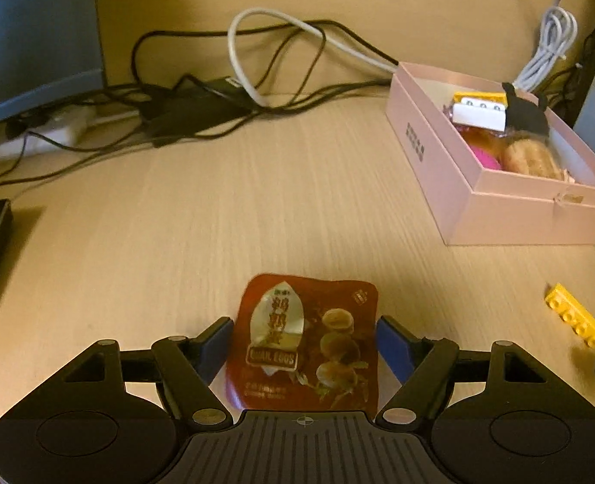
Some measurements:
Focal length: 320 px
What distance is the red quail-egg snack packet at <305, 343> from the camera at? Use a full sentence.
The red quail-egg snack packet at <305, 343> sits 14 cm from the camera.
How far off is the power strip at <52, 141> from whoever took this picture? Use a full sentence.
The distance from the camera to the power strip at <52, 141> is 26 cm.
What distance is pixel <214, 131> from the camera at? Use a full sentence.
Pixel <214, 131> is at a depth of 29 cm.
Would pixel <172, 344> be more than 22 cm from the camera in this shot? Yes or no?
no
